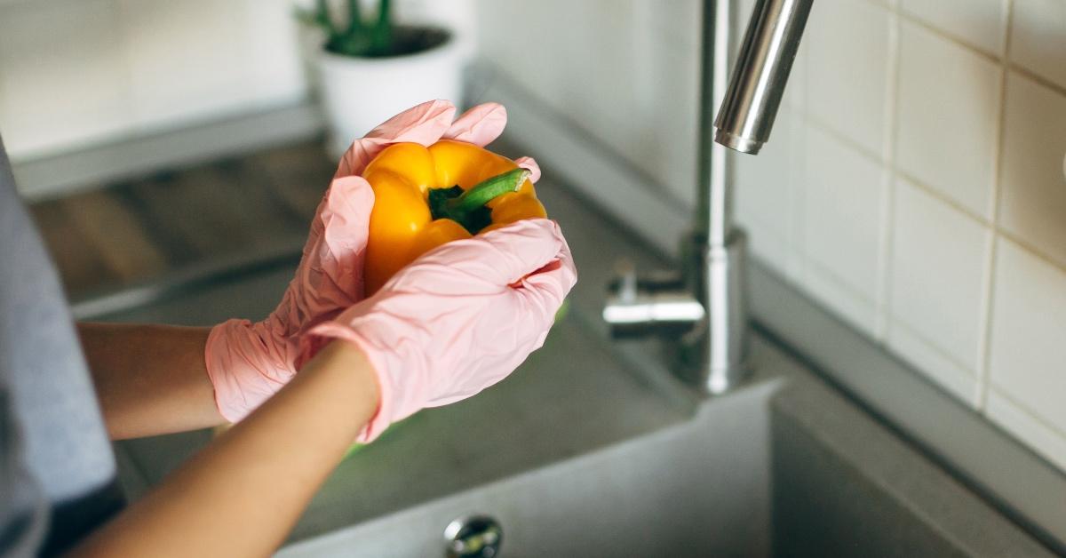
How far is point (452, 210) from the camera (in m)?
0.722
